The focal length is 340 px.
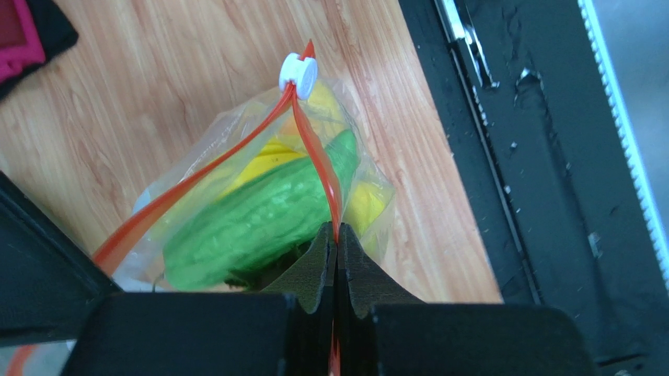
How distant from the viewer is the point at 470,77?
1.114ft

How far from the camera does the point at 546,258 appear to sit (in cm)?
34.8

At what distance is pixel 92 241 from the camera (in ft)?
1.26

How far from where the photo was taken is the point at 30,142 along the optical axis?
379mm

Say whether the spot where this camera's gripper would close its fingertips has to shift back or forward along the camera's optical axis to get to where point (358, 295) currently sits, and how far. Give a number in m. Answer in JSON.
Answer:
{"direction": "back", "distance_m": 0.074}

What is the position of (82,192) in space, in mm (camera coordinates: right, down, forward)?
(-291, 2, 381)

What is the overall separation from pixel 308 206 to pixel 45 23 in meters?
0.39

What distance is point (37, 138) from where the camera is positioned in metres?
0.38

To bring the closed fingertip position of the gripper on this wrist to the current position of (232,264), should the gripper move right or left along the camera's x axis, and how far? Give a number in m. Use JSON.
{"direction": "left", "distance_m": 0.054}

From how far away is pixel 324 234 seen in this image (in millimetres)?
128

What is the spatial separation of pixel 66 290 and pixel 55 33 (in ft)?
1.28

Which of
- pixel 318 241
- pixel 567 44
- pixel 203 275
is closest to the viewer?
pixel 318 241

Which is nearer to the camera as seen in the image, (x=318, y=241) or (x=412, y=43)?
(x=318, y=241)

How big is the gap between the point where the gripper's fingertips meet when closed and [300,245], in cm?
3.5

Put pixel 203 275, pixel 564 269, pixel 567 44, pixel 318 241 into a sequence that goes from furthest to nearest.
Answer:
pixel 564 269, pixel 567 44, pixel 203 275, pixel 318 241

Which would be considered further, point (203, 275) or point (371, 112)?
point (371, 112)

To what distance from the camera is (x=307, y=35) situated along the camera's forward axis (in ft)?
1.14

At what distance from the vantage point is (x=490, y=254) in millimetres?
360

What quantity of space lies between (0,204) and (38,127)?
1.277 ft

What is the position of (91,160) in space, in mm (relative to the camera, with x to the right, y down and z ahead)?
(-277, -35, 376)

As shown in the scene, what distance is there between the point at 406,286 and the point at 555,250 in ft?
0.51

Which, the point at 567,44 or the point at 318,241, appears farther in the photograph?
the point at 567,44

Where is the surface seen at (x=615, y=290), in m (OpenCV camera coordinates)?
(0.284, 0.102, 0.344)

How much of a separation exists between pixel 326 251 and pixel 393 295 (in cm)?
3.6

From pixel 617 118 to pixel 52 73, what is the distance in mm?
593

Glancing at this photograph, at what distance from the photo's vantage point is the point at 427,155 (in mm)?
349

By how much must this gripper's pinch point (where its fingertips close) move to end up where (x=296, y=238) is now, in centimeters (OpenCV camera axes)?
(-2.1, 0.5, 2.5)
